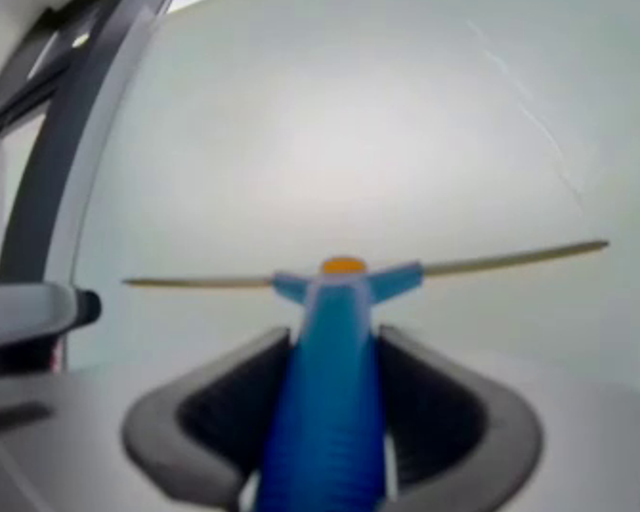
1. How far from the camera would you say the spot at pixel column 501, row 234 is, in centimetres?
28.6 centimetres
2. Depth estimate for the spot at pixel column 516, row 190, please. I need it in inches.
11.2 inches
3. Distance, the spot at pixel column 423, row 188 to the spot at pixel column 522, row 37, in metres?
0.319 metres
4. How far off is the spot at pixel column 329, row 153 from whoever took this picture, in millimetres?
356 millimetres
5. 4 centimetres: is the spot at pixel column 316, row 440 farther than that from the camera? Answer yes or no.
yes
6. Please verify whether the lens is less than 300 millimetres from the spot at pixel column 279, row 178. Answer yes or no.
no
